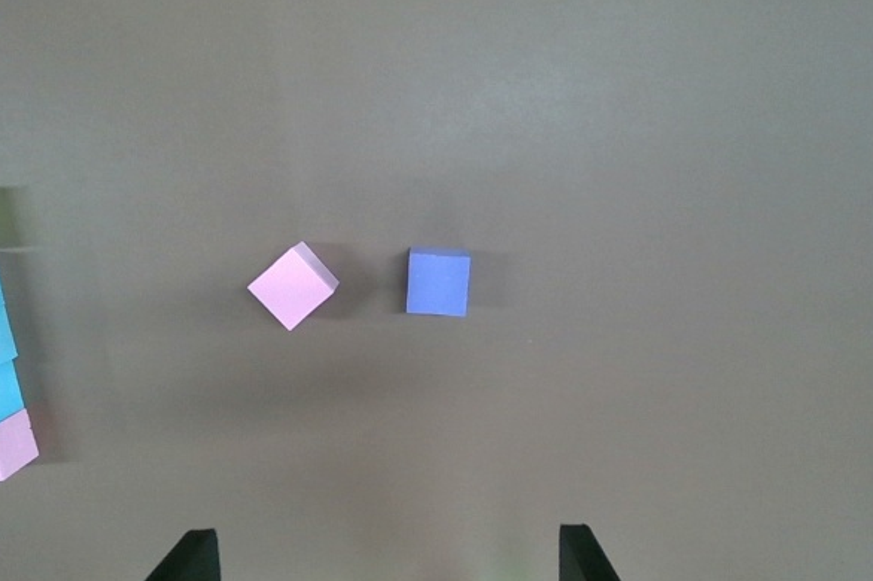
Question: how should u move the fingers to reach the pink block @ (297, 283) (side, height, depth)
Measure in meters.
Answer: Left by 0.113 metres, up by 0.055 metres, forward by 0.409 metres

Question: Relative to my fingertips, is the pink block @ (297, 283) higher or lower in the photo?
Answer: Higher

